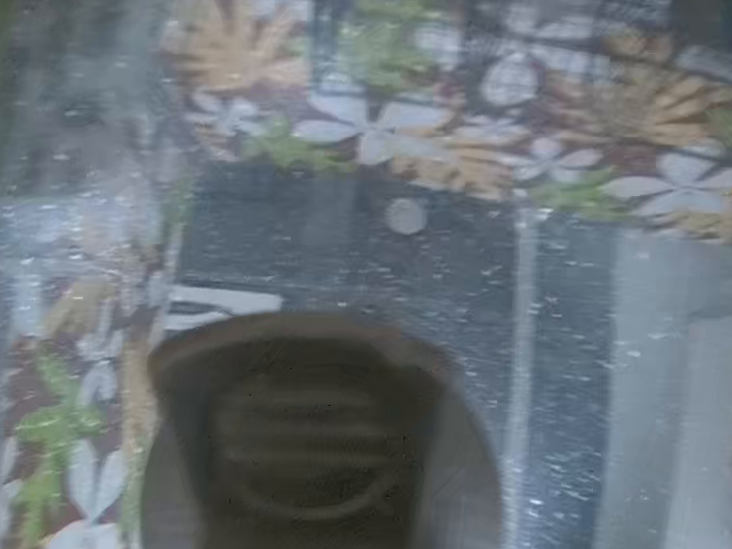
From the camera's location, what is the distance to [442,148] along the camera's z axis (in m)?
0.199

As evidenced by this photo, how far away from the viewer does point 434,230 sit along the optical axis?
20.5 centimetres

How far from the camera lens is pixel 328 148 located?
20.1cm

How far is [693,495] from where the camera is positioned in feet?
0.662
